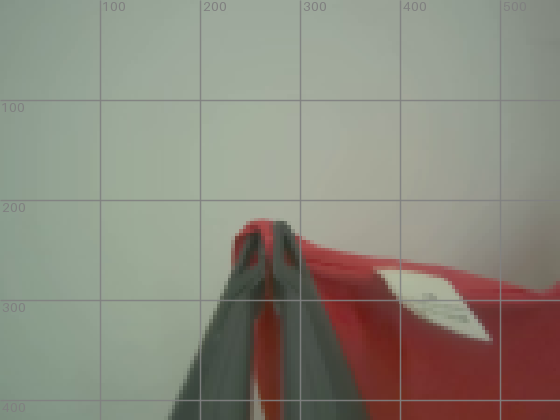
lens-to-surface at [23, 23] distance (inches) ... 10.2
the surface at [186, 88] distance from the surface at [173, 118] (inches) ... 1.1
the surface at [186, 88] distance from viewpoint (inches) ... 9.3
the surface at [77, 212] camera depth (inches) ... 8.0
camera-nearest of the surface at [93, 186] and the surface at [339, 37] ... surface at [93, 186]
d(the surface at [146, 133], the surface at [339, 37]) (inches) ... 9.6
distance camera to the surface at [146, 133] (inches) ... 8.7
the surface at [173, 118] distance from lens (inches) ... 9.0
